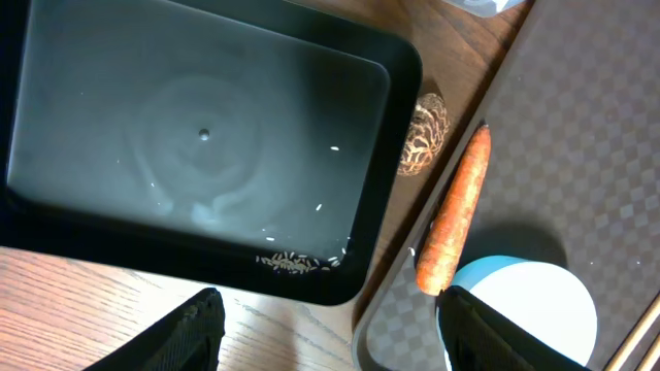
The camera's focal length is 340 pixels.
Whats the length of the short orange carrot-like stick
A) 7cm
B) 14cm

B

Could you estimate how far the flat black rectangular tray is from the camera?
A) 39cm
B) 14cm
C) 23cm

C

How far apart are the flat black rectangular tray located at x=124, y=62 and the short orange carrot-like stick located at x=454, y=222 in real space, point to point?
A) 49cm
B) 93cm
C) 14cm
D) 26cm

D

